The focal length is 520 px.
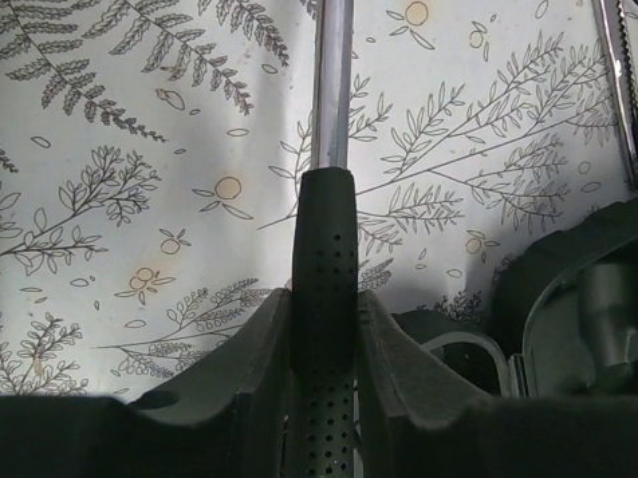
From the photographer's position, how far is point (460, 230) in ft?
0.70

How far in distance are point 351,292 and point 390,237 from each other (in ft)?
0.23

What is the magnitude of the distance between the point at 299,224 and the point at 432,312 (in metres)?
0.09

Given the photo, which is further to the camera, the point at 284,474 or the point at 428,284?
the point at 428,284

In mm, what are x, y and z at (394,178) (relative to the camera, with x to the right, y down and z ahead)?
(29, -23, 196)

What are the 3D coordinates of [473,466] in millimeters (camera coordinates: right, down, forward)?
(13, 19, 43)

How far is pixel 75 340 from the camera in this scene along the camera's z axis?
0.580 ft

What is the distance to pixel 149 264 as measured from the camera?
176 millimetres

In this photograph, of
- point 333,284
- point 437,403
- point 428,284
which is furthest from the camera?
point 428,284

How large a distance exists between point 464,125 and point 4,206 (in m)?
0.16

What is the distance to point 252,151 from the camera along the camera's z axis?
17.4 cm

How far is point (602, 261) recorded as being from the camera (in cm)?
23.8

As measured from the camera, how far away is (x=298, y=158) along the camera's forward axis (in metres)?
0.18

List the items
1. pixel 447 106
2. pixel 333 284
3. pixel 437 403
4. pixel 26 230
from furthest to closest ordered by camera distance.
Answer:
1. pixel 447 106
2. pixel 26 230
3. pixel 333 284
4. pixel 437 403

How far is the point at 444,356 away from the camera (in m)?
0.23

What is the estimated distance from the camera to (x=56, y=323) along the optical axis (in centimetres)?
17.3

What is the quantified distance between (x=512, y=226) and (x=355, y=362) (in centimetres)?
11.9

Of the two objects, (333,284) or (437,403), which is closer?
(437,403)

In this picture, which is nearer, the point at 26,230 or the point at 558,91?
the point at 26,230

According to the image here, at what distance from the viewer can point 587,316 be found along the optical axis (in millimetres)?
240

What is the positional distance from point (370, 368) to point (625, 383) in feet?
0.79

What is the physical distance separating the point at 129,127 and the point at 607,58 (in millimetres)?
188

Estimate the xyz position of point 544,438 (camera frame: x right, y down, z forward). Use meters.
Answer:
(0.014, 0.012, 0.032)
